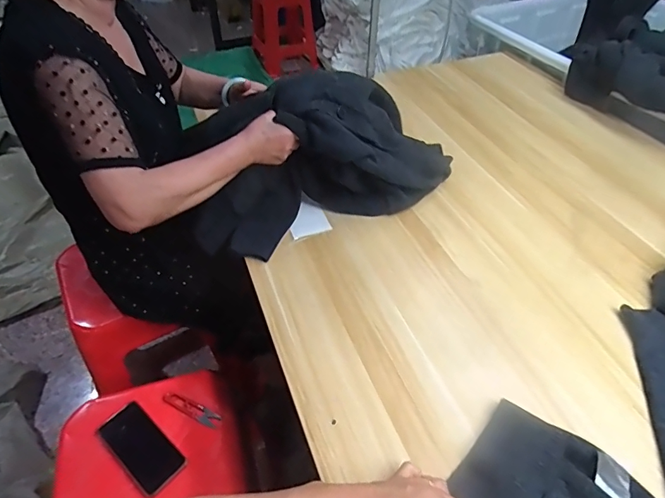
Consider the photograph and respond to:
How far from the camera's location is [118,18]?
28.56 inches

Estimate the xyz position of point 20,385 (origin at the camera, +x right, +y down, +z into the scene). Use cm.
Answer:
(-90.7, 39.6, 129.6)

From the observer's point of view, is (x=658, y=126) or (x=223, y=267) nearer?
(x=223, y=267)

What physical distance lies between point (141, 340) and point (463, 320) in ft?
2.244

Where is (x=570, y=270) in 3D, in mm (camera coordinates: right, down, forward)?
(392, 35, 735)

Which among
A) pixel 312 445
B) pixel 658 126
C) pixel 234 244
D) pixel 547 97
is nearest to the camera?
pixel 312 445

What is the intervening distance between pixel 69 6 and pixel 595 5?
1788 mm

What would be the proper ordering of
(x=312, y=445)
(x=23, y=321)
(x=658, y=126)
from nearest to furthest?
1. (x=312, y=445)
2. (x=658, y=126)
3. (x=23, y=321)

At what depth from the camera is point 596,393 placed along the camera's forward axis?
594 millimetres

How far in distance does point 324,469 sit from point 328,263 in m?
0.324

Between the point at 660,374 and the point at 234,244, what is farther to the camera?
the point at 234,244

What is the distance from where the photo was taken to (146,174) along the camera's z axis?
1.972 feet

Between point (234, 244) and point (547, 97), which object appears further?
point (547, 97)

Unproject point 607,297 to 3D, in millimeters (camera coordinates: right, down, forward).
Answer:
(430, 76, 698)

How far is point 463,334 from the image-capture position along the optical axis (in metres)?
0.663

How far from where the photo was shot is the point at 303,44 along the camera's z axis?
2712 millimetres

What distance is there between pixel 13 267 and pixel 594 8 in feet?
7.714

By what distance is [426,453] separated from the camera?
547 millimetres

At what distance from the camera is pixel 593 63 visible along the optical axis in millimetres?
1064

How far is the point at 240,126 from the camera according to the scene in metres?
0.742

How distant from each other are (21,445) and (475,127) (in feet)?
4.620

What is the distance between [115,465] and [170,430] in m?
0.100

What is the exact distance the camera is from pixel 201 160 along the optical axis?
655mm
